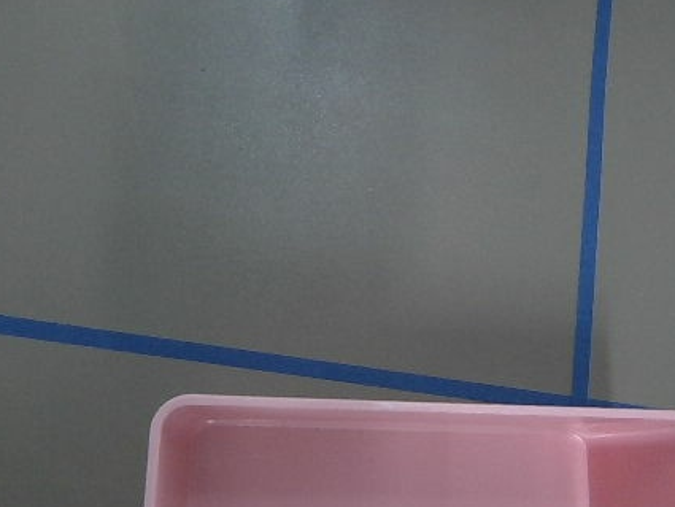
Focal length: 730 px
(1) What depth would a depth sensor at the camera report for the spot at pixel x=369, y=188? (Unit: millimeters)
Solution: 436
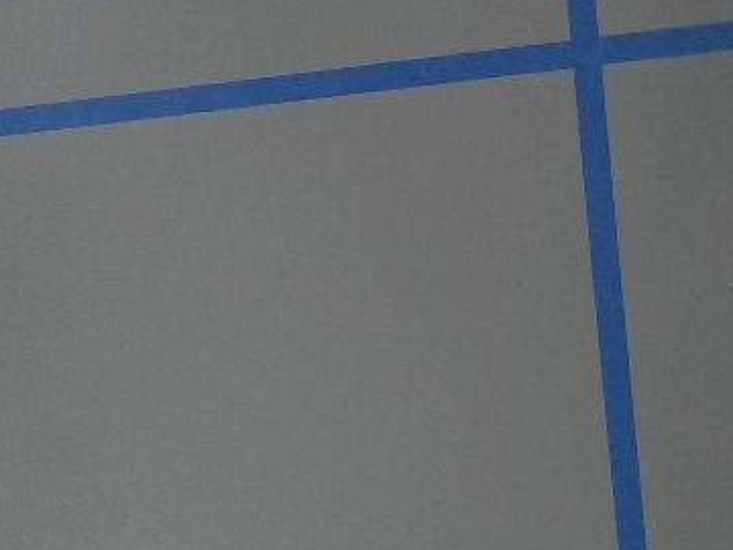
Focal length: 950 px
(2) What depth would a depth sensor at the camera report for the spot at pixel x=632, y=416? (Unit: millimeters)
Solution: 339
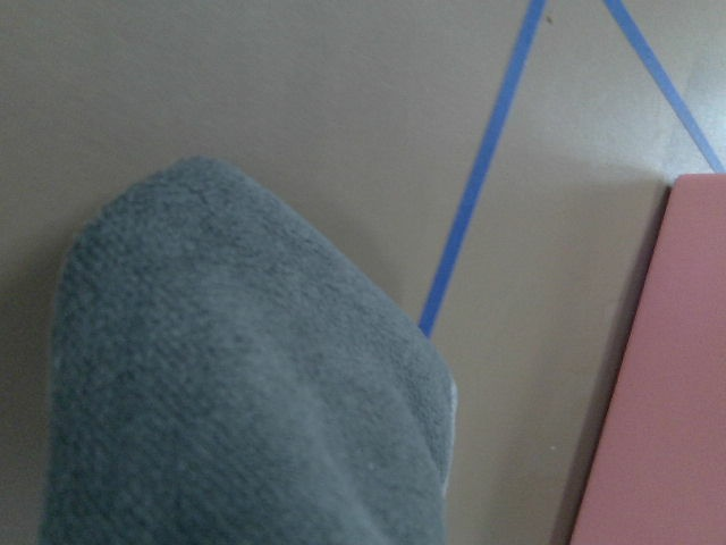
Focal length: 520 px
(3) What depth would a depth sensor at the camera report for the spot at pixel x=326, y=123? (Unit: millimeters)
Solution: 177
